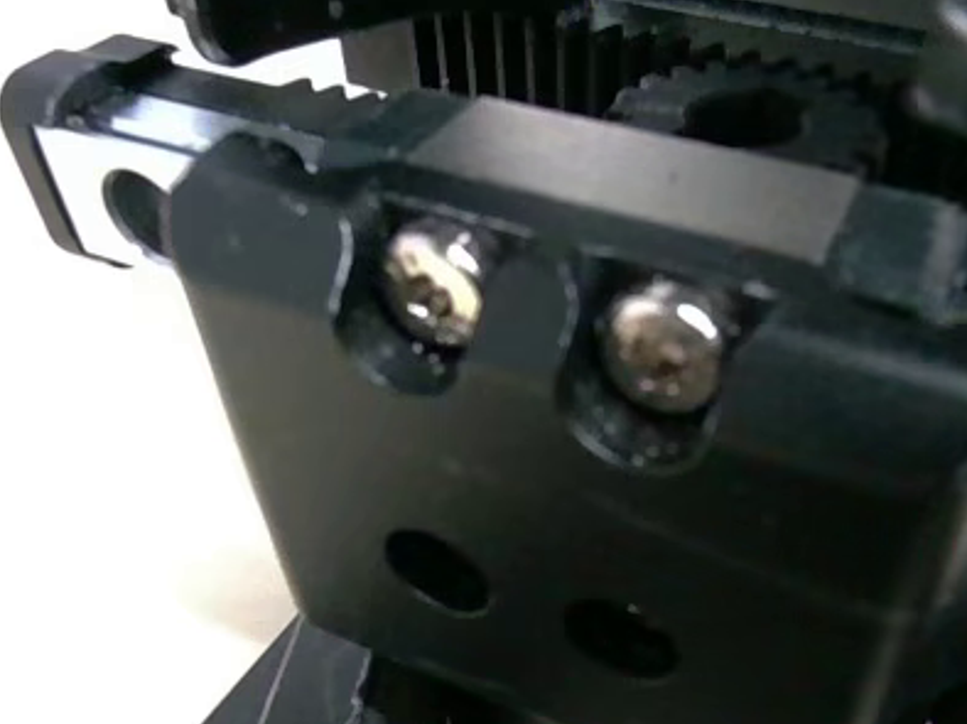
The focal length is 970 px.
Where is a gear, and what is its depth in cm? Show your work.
Location: (781, 111)
Edge pixels: (644, 81), (884, 132)
Size in pixels = sqrt((884 - 644)^2 + (132 - 81)^2) = 245 px
Physical size: about 1.5 cm
Depth = focal length * physical size / size in pixels = 970 * 1.5 / 245 = 5.9 cm
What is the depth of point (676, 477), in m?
0.048
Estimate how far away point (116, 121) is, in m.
0.060
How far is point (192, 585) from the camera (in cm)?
10.6
